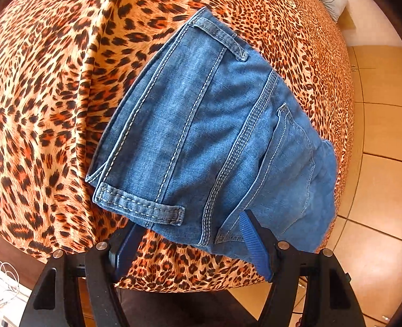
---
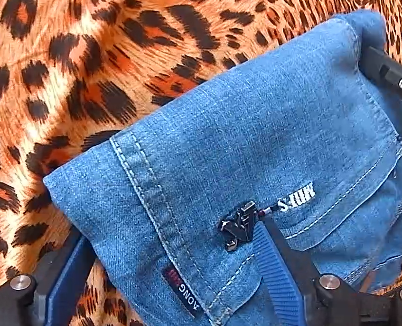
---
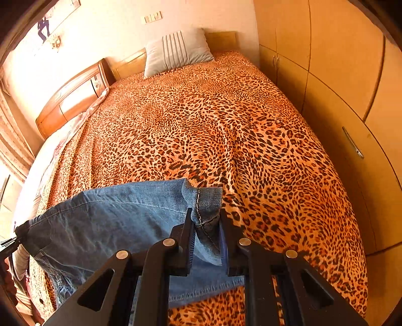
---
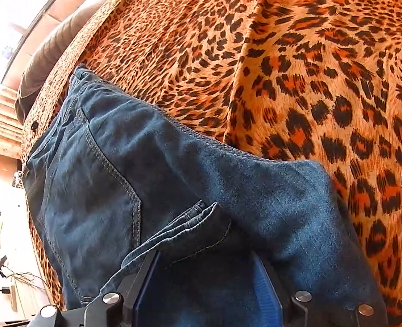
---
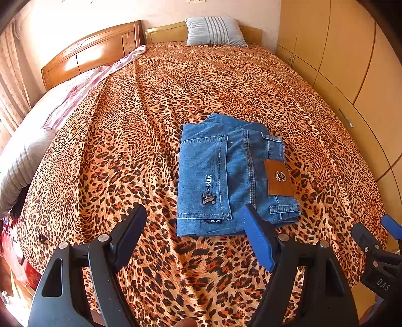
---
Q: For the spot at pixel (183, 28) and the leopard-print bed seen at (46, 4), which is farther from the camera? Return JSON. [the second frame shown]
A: {"value": "spot at pixel (183, 28)"}
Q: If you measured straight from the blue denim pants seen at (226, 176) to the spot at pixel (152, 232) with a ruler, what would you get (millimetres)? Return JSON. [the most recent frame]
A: {"value_mm": 151}
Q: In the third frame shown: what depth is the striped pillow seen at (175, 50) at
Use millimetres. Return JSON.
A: {"value_mm": 832}
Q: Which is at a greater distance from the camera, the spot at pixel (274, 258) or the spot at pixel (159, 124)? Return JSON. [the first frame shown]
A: {"value": "spot at pixel (159, 124)"}
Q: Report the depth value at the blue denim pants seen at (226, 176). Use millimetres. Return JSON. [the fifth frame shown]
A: {"value_mm": 236}
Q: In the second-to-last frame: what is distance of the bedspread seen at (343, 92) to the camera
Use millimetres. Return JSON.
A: {"value_mm": 122}
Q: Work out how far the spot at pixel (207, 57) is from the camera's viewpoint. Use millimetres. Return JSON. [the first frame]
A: {"value_mm": 118}
